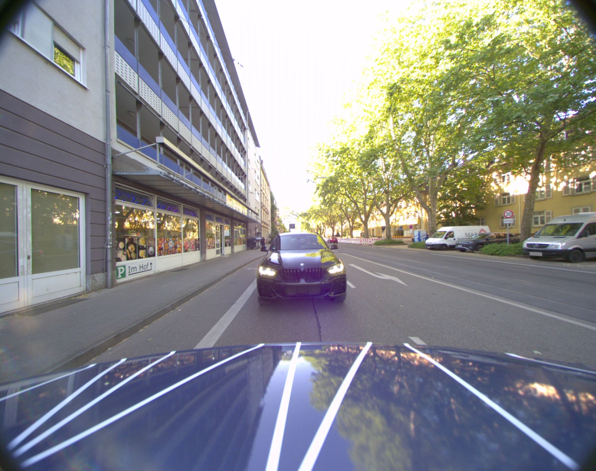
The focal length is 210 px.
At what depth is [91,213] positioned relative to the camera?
5.26 m

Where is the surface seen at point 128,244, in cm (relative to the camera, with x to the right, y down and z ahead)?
(-539, 20, 660)

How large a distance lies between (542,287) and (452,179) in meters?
30.1

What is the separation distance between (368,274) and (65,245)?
9347 mm

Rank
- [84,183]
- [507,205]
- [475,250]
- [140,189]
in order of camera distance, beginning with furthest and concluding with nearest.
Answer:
1. [507,205]
2. [475,250]
3. [140,189]
4. [84,183]

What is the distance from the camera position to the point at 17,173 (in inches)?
151

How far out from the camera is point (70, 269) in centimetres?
488

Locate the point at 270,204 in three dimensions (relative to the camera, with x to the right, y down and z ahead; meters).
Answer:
(-7.47, -8.64, 54.00)

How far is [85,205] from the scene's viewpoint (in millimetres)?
5106

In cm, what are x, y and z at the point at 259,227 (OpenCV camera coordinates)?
(-648, -162, 3415)

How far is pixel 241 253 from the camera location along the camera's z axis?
63.0 ft

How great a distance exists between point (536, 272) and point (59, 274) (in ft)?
50.9

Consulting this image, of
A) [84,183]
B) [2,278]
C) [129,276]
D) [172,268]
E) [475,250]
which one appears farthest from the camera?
[475,250]

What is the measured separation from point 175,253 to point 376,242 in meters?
32.4

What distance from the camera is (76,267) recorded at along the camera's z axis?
499 cm

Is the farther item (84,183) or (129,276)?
(129,276)

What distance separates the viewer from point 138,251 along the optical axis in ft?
22.9

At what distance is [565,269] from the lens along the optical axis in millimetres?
9710

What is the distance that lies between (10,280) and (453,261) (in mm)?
16806

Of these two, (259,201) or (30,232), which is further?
(259,201)

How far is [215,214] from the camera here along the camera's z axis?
13987 millimetres

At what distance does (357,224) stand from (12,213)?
253ft

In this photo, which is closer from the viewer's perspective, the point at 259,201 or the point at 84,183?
the point at 84,183
